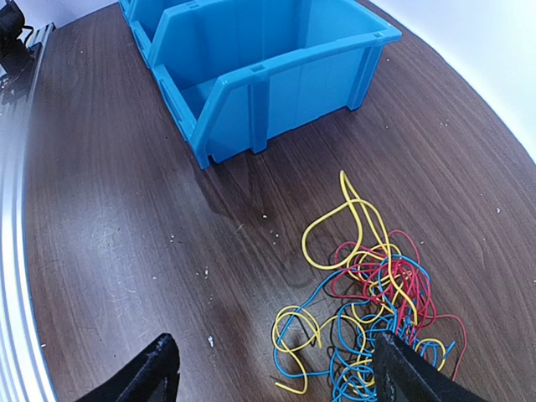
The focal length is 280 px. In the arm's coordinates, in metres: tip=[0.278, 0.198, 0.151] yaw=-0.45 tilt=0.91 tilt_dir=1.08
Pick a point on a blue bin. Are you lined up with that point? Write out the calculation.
Blue bin: at (248, 70)
Spot straight below the gripper: (268, 344)
Offset right in the picture ~ -0.017 m
Offset up in the picture ~ 0.185 m
Picture right, in the arm's axes = (cos(yaw), sin(yaw)) = (cos(-0.45), sin(-0.45)) = (0.900, -0.435)
Picture up, in the arm's axes = (-sin(yaw), cos(yaw)) = (0.435, 0.900)
Move = offset right * picture right + offset up * picture up = -0.017 * (0.900, -0.435) + 0.185 * (0.435, 0.900) = (0.065, 0.174) m
New position = tip + move = (0.278, 0.198) + (0.065, 0.174) = (0.343, 0.372) m
Length of the move = sqrt(0.065**2 + 0.174**2) = 0.186 m
Lined up (within 0.02 m)? 0.186 >= 0.02, so no
